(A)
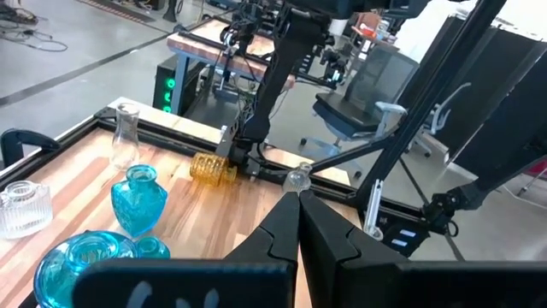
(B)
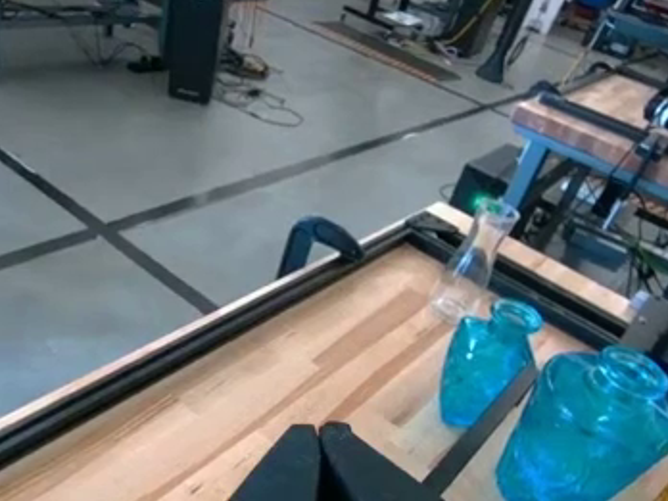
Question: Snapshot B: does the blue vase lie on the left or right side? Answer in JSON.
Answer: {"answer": "right"}

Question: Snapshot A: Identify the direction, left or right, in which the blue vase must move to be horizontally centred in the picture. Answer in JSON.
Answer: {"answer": "right"}

